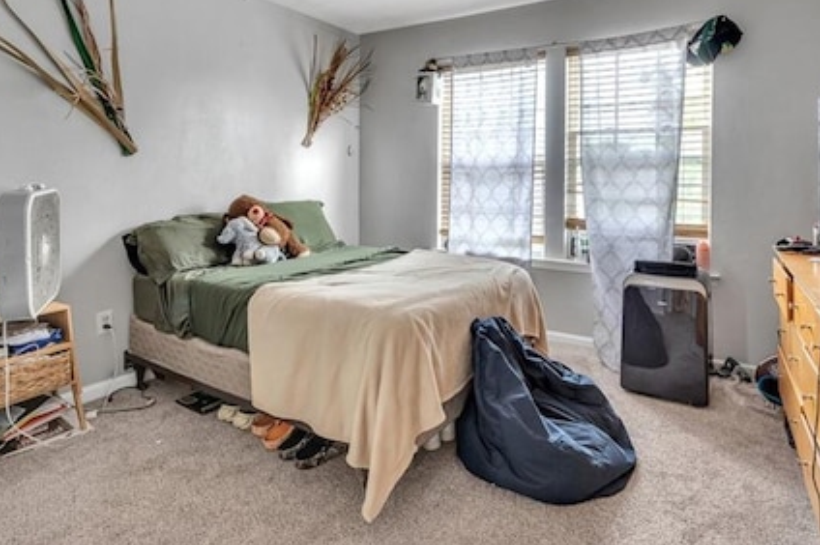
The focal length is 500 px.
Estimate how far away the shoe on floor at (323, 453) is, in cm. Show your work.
Opposite edges: (295, 467), (345, 445)
True size ≈ 23.7 cm
Size in pixels = √((345 − 295)² + (467 − 445)²) = 55 px
Depth = focal length × true size / size in pixels = 500 × 23.7 / 55 = 215.5 cm
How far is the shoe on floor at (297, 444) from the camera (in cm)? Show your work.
Opposite edges: (307, 430), (281, 459)
True size ≈ 17.7 cm
Size in pixels = √((307 − 281)² + (459 − 430)²) = 39 px
Depth = focal length × true size / size in pixels = 500 × 17.7 / 39 = 226.9 cm
